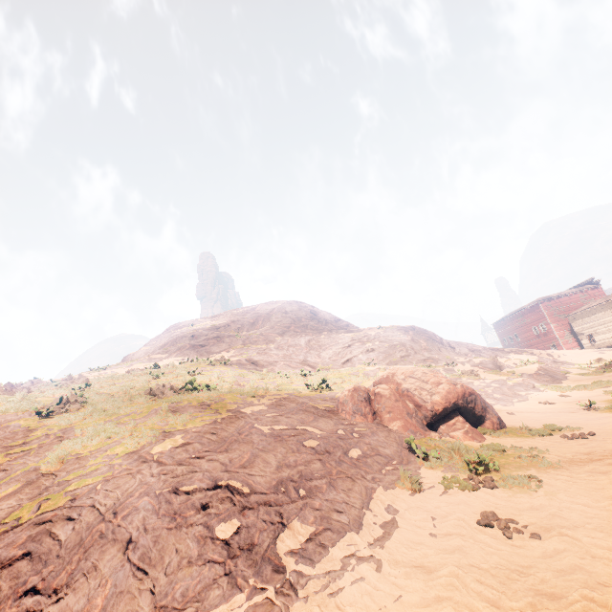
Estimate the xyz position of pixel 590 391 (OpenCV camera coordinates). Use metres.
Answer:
(15.31, 4.61, 16.47)

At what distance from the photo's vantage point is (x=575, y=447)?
816 cm

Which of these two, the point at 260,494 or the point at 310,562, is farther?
the point at 260,494

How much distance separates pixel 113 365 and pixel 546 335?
6729 cm

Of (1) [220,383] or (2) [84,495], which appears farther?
(1) [220,383]

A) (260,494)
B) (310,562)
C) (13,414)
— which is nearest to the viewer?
(310,562)

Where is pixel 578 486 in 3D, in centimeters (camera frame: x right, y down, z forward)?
(537, 356, 604)

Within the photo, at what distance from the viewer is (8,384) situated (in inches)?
442

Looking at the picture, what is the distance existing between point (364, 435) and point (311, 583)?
484cm

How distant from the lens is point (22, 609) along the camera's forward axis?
3801mm

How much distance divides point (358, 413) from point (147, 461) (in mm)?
6156

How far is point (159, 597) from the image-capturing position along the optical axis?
4.04 metres

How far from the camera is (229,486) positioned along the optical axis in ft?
19.1

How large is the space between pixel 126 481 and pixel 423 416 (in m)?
8.34

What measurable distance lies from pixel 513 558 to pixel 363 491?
267 centimetres

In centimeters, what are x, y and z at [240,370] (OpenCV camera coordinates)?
(-404, 398, 1889)

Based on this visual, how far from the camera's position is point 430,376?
11.2m

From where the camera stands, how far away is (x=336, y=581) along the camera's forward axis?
13.7ft

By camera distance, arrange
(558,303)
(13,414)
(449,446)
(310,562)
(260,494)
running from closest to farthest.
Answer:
(310,562)
(260,494)
(449,446)
(13,414)
(558,303)

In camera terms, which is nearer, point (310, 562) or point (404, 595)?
point (404, 595)

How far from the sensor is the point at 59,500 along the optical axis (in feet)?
17.3

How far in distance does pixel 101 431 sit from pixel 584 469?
445 inches

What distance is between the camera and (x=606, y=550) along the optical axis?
4.12 meters
